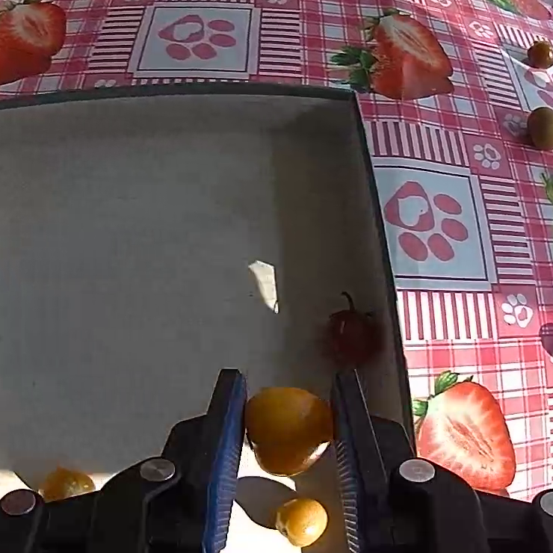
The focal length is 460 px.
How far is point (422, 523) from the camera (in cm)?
6.5
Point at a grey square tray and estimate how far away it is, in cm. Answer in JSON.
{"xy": [1, 233], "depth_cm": 19.8}
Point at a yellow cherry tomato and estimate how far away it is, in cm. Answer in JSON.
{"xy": [289, 435], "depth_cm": 10.9}
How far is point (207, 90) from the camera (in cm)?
20.4
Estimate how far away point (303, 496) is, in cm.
17.7
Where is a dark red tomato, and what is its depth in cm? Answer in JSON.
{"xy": [350, 334], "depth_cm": 18.9}
